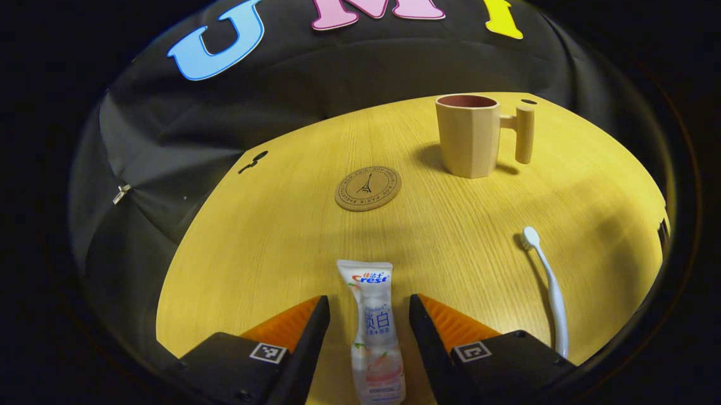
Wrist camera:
Would you say the wood-grain desktop at <268, 247> sits under 400 mm away from the camera? Answer in JSON.
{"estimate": true}
What's the depth to the faceted tan cup at <471, 136> (millimeters)? Answer in JSON.
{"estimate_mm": 189}
Can you tell me whether pixel <288, 114> or the round coaster at <368, 187> is closer to the camera? Answer in JSON.
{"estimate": "round coaster at <368, 187>"}
How far back from the lens is the toothpaste at <375, 337> (millimeters)? Answer in JSON.
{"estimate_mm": 113}
Of pixel <234, 318> and pixel <509, 255>, which has the smaller depth? Answer in JSON.
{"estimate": "pixel <509, 255>"}
